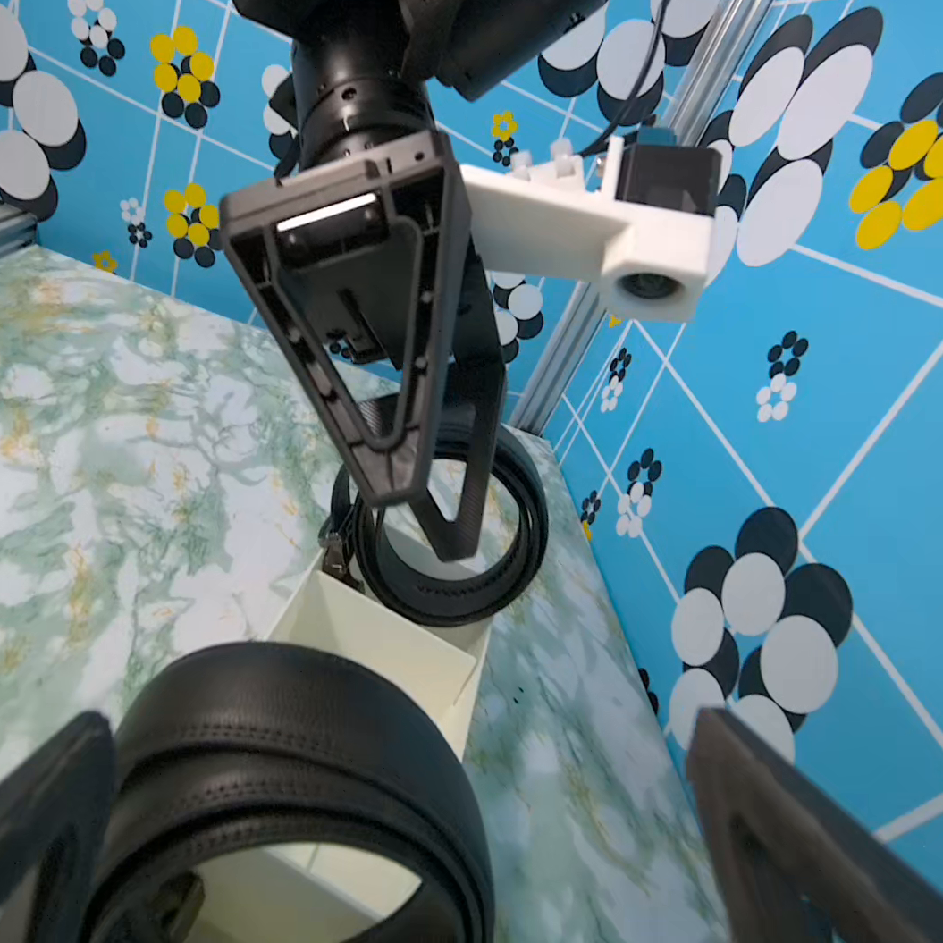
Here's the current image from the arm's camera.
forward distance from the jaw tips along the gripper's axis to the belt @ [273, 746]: 0.046 m
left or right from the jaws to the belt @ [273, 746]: left
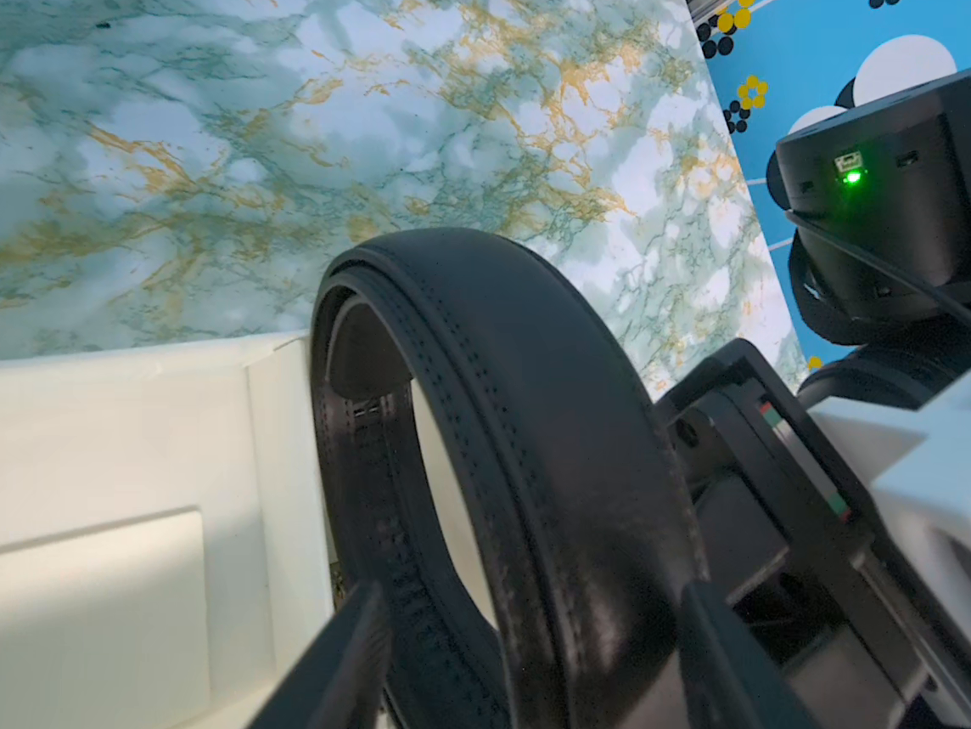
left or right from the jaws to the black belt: right
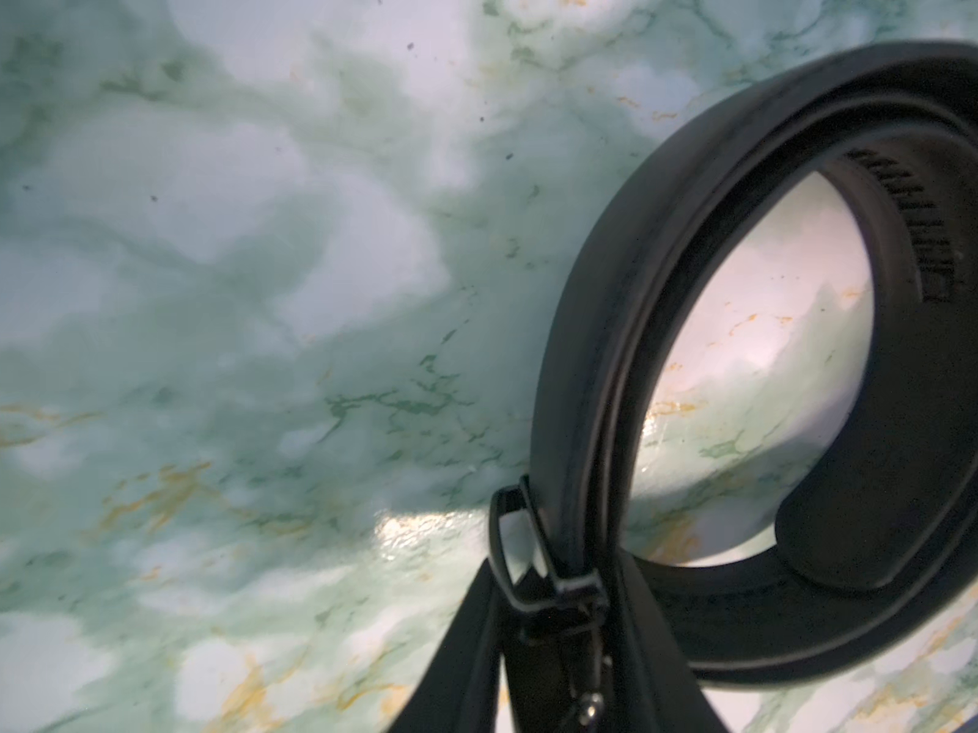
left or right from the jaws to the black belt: right
